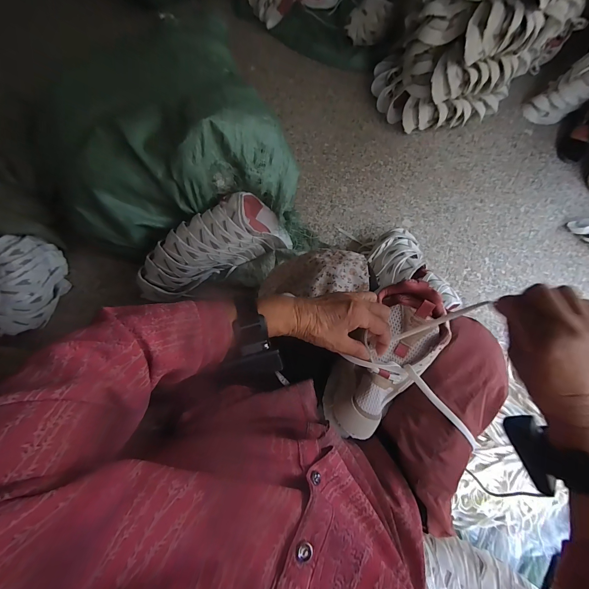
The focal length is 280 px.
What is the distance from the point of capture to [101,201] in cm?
77.1

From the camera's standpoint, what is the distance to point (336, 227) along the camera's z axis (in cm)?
97.6

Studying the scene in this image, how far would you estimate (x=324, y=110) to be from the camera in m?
1.160

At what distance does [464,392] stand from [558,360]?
0.159 m

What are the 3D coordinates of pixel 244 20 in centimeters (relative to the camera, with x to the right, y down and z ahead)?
(-24.2, -132.3, 136.5)

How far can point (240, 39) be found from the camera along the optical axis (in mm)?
1329

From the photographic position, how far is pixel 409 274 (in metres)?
0.783

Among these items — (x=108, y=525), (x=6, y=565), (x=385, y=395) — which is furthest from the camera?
(x=385, y=395)

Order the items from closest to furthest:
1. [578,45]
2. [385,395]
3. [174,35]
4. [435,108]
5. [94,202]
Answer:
[385,395]
[94,202]
[174,35]
[435,108]
[578,45]

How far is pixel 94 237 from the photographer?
34.89 inches

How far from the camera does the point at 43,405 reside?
0.670 ft

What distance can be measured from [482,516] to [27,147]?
5.551 feet

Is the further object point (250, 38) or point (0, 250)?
point (250, 38)

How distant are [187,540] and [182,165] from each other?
2.486ft

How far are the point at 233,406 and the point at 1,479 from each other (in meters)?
0.222

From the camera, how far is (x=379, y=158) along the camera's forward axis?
107.4 cm

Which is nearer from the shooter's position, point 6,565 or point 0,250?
point 6,565

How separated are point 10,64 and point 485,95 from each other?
1689 mm

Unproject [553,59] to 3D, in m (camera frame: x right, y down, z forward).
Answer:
(1.137, -1.032, 1.242)

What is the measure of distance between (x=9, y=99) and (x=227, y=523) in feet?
4.368

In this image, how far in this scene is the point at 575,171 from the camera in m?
1.068

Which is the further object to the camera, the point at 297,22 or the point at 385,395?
the point at 297,22

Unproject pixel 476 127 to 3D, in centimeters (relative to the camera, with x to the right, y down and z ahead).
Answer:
(73.8, -67.6, 114.9)
